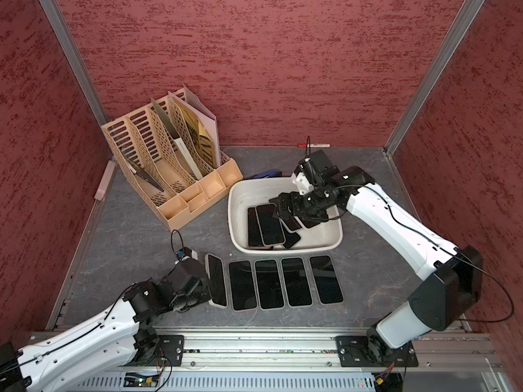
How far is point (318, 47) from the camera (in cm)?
92.6
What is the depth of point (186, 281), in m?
0.619
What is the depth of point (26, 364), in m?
0.441
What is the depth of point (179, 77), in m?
1.015
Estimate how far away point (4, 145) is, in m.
0.682
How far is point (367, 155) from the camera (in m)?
1.221
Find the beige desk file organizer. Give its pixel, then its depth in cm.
(162, 144), 107.4 cm
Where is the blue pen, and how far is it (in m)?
(273, 172), 1.124 m
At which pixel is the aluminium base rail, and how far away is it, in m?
(208, 362), 0.748 m
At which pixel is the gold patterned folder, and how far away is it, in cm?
(205, 134), 92.7 cm
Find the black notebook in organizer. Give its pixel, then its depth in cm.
(141, 171), 112.5 cm
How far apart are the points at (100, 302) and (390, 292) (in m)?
0.860
